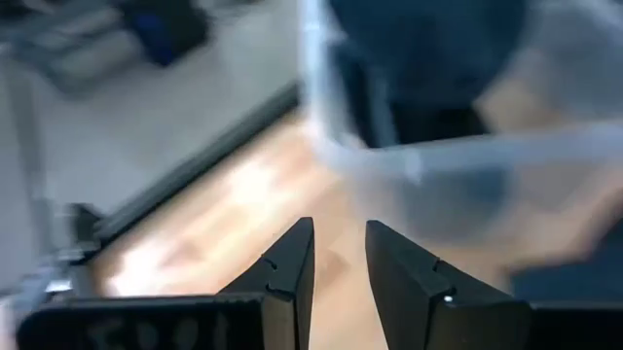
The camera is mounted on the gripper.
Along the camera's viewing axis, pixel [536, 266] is 25.2 centimeters out.
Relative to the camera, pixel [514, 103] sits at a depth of 35.8 centimeters.
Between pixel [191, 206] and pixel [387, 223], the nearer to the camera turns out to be pixel [387, 223].
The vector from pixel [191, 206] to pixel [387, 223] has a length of 22.4 centimeters.
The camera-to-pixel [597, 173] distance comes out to 28.8 centimeters.
